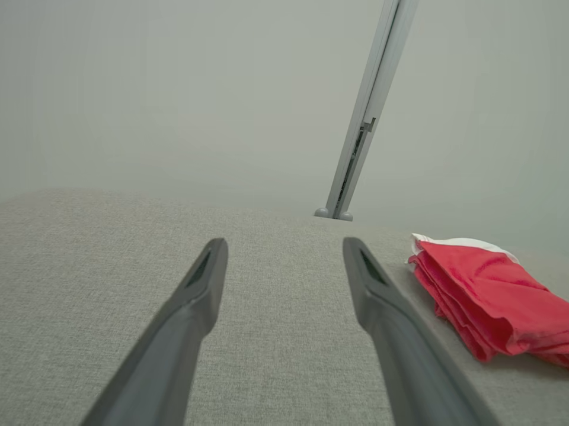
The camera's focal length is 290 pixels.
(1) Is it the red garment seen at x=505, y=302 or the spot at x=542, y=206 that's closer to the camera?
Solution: the red garment seen at x=505, y=302
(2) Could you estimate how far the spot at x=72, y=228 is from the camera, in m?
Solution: 0.325 m
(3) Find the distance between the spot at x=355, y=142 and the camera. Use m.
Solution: 0.727 m
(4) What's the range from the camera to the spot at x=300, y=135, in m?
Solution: 0.713 m
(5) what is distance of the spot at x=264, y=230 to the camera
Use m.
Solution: 0.391 m
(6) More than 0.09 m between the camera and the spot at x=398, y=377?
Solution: nope
